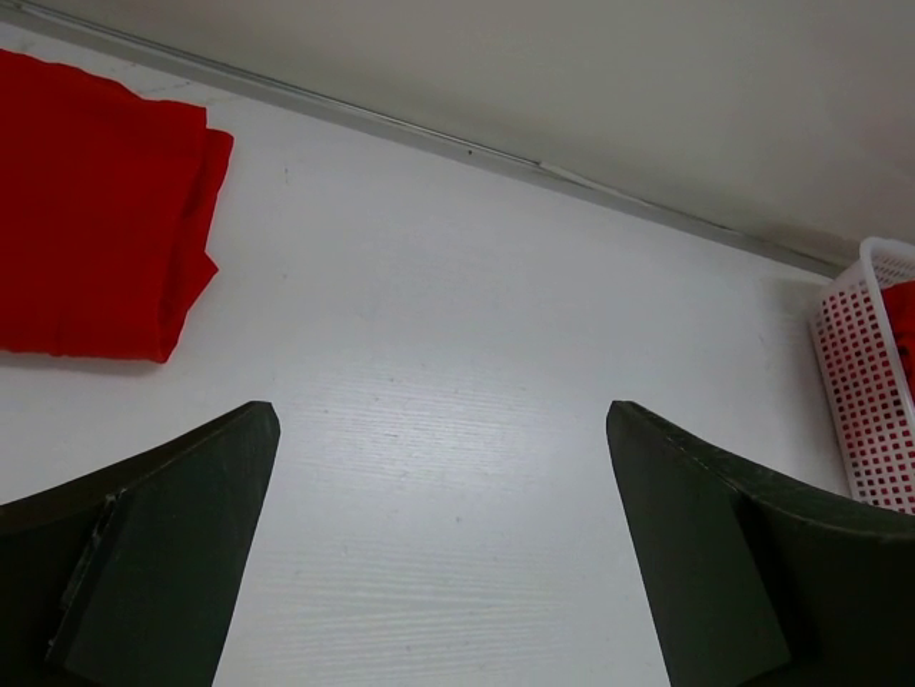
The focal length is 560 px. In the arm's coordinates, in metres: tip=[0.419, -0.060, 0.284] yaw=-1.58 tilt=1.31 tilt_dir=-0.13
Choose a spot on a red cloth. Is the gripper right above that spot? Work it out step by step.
Red cloth: at (112, 175)
Where the gripper would land: (292, 518)
Offset right in the picture ≈ -0.147 m
Offset up in the picture ≈ 0.210 m
Picture right, in the arm's axes = (cos(yaw), sin(yaw)) = (cos(-1.58), sin(-1.58)) = (-0.009, -1.000)
Picture up, in the arm's axes = (-sin(yaw), cos(yaw)) = (1.000, -0.009)
Move = offset right · picture right + offset up · picture up = -0.147 · (-0.009, -1.000) + 0.210 · (1.000, -0.009) = (0.211, 0.145) m
Goal = tip + move = (0.419, -0.060) + (0.211, 0.145) = (0.630, 0.085) m
Length of the move = √(0.211² + 0.145²) = 0.256 m
Lined up (within 0.02 m)? 0.256 ≥ 0.02, so no
